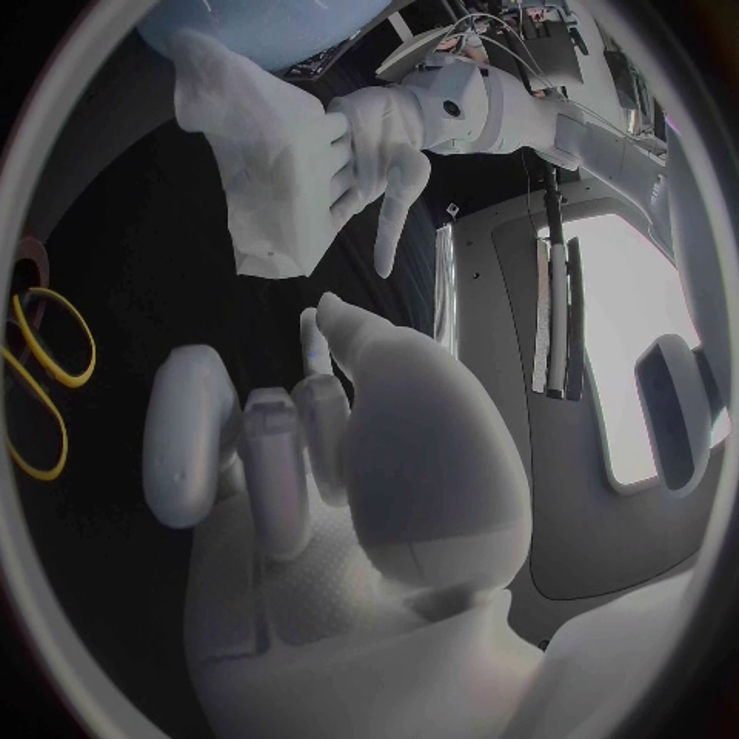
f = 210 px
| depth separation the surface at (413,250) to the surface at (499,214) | 0.38 m |
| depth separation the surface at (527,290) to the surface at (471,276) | 0.39 m |
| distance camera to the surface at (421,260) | 1.73 m |
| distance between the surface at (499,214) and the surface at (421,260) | 1.43 m |
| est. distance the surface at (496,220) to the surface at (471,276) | 0.91 m |
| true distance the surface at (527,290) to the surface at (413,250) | 1.06 m |
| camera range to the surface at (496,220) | 1.98 m |
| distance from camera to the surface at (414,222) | 1.76 m |
